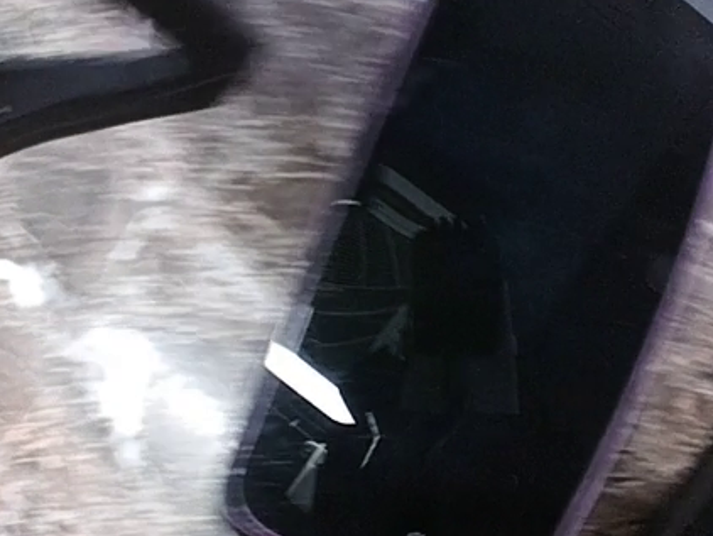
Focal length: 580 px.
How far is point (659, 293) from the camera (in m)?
0.117
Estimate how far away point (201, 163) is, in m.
0.137
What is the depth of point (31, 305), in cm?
13.8
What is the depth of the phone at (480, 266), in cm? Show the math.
True span: about 7.5 cm
Opposite edges: (333, 203), (646, 339)
Span in the image = sqrt((646 - 333)^2 + (339 - 203)^2) = 341 px
Distance from the camera = focal length * true span / span in the image = 580 * 7.5 / 341 = 12.8 cm
